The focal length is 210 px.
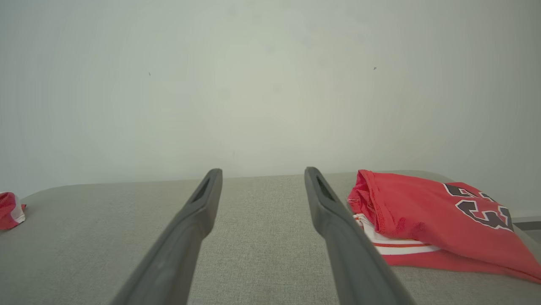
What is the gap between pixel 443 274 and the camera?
0.726 feet

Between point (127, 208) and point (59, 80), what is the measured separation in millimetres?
503

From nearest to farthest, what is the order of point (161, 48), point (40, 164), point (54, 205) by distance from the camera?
point (54, 205) → point (161, 48) → point (40, 164)

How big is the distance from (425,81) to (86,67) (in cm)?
88.2

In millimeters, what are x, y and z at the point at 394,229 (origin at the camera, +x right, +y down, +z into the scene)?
(140, 70, 233)

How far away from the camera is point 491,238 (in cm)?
22.6

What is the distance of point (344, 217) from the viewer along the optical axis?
0.078m

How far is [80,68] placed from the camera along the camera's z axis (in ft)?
1.800

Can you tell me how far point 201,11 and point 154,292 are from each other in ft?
1.932

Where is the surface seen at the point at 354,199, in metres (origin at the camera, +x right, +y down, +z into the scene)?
(0.130, 0.049, 0.323)

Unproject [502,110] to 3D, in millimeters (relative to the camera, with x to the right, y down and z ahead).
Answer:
(587, -145, 496)

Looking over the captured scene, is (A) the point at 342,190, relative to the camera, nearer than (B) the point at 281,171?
Yes

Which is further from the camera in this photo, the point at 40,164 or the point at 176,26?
the point at 40,164

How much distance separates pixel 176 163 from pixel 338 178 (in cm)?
48.4

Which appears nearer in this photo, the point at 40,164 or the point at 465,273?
the point at 465,273

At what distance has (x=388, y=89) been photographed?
1.652ft

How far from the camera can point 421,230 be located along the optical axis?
23.0 centimetres

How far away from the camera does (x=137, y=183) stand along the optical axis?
495mm

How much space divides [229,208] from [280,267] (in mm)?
147

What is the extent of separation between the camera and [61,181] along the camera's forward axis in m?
0.717

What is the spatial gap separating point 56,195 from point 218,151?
0.410 meters

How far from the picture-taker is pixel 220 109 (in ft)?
1.836

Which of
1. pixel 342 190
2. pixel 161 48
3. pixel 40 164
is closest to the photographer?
pixel 342 190
